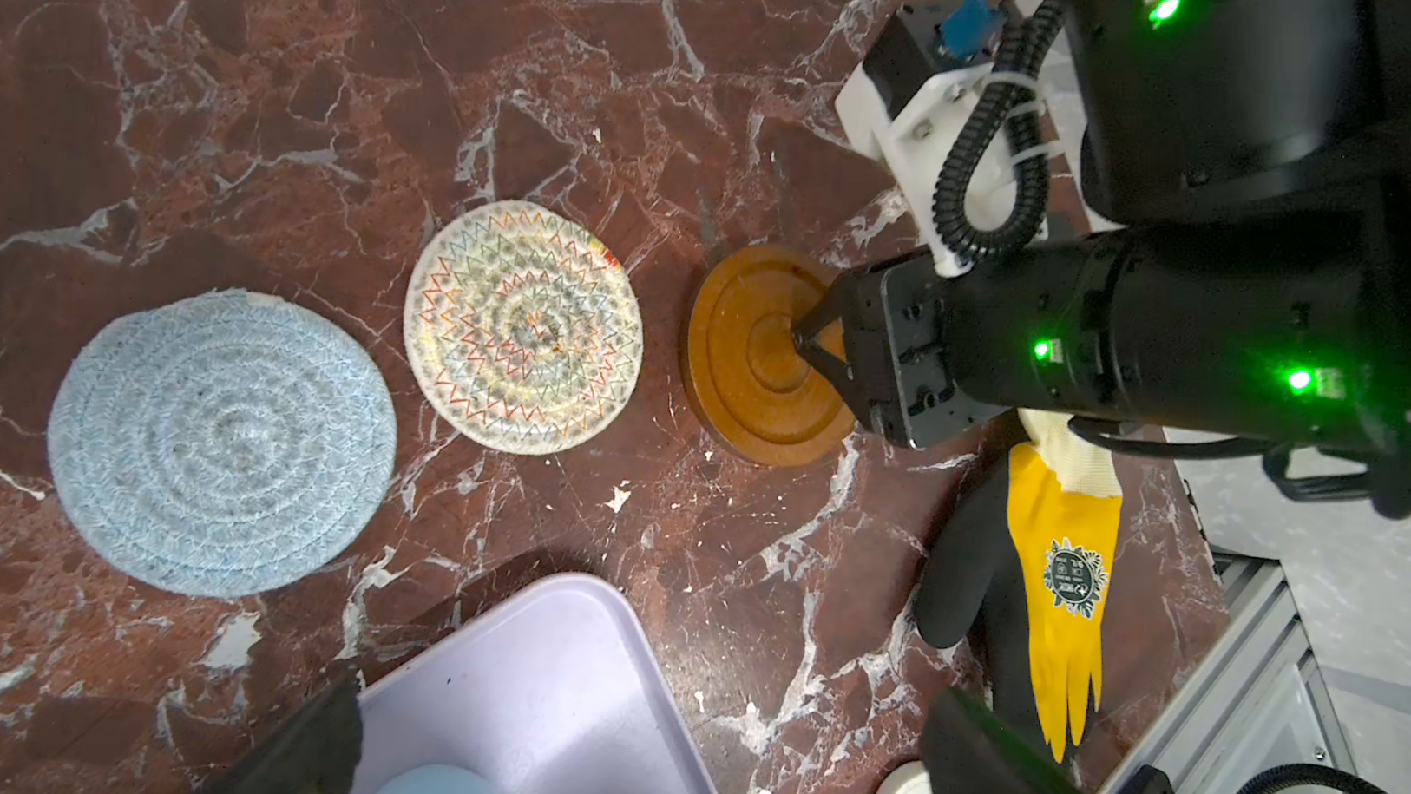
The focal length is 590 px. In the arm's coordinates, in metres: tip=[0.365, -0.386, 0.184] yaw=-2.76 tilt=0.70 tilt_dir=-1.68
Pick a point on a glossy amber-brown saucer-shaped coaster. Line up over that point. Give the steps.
Glossy amber-brown saucer-shaped coaster: pixel (767, 403)
Where the gripper would land: (486, 572)
Error right in the picture: about 0.135 m
Error up in the picture: about 0.072 m
Picture right, in the arm's axes = (cos(yaw), sin(yaw)) = (cos(-2.76), sin(-2.76)) = (-0.928, -0.372)
Picture up, in the arm's axes = (-sin(yaw), cos(yaw)) = (0.372, -0.928)
Move = error right * picture right + error up * picture up = 0.135 * (-0.928, -0.372) + 0.072 * (0.372, -0.928) = (-0.098, -0.117) m
Goal = tip + move = (0.365, -0.386) + (-0.098, -0.117) = (0.267, -0.503) m
Distance to move = sqrt((-0.098)^2 + (-0.117)^2) = 0.153 m
Lined up to begin with (within 0.02 m)? 0.153 >= 0.02, so no
